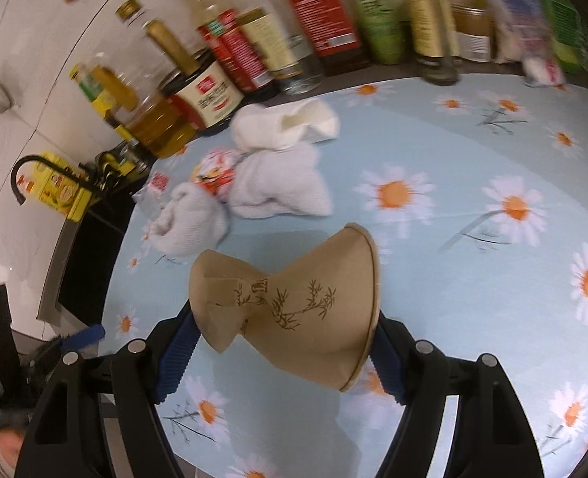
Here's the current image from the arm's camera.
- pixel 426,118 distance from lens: 0.20 m
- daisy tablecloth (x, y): 464,291
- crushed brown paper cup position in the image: 282,295
